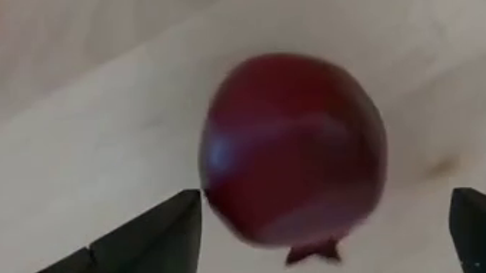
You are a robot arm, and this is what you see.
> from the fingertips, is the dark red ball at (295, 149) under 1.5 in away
Yep
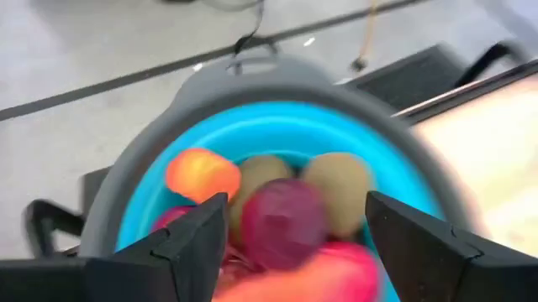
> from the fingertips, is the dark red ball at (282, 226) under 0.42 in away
Nope
